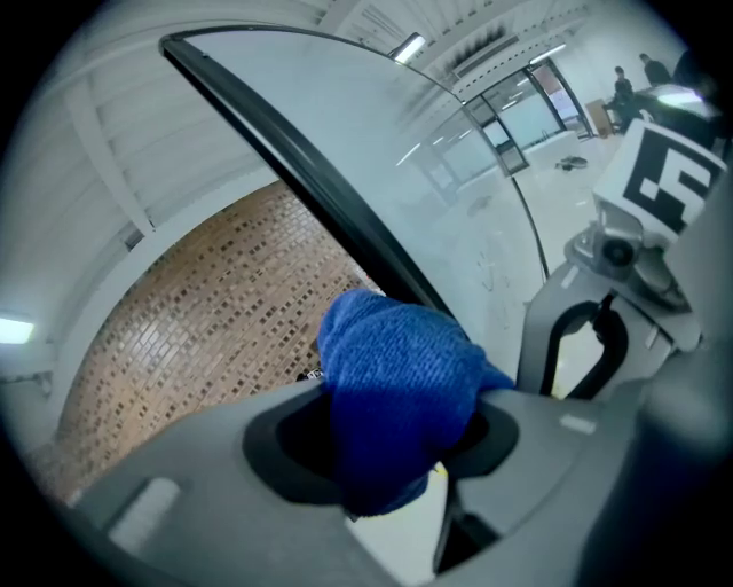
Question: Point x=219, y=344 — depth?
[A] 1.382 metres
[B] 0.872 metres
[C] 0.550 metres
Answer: [B] 0.872 metres

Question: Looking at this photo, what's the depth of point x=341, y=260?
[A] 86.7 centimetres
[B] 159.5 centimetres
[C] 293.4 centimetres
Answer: [B] 159.5 centimetres

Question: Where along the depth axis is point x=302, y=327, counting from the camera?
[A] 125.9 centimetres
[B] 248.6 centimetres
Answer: [A] 125.9 centimetres

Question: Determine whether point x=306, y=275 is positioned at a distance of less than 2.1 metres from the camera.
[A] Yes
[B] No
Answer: [A] Yes

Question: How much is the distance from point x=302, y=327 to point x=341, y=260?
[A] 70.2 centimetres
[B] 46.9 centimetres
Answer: [A] 70.2 centimetres

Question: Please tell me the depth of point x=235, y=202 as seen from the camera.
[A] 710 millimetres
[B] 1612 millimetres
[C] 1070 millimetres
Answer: [C] 1070 millimetres

